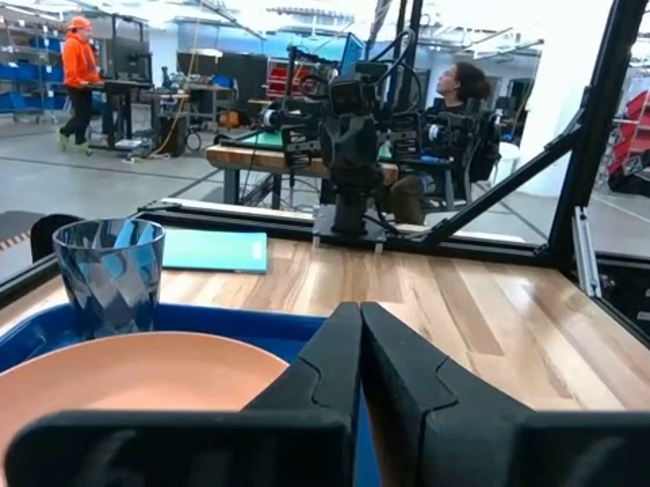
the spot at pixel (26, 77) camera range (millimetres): 4878
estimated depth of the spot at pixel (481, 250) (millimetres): 754
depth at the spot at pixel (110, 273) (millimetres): 396
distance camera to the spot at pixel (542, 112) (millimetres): 4632
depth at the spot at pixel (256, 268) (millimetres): 624
